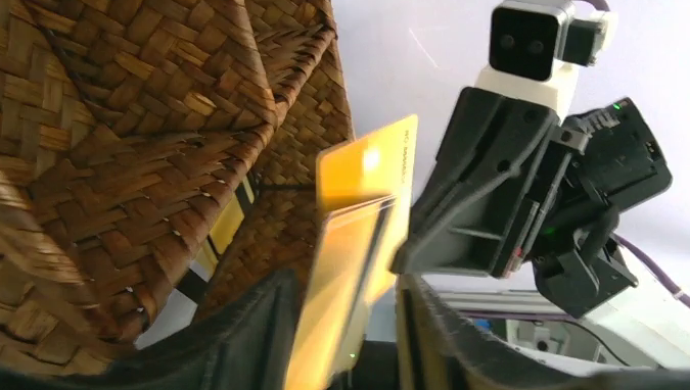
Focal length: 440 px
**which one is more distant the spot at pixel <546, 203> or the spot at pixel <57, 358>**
The spot at pixel <546, 203>

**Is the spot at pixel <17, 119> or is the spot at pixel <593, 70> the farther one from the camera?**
The spot at pixel <593, 70>

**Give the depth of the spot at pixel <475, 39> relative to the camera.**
~513 mm

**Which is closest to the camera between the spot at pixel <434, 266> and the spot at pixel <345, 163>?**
The spot at pixel <345, 163>

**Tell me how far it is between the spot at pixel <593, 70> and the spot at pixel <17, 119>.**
~548 mm

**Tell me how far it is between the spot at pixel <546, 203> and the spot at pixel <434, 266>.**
~86 mm

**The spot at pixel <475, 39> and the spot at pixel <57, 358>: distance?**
~516 mm

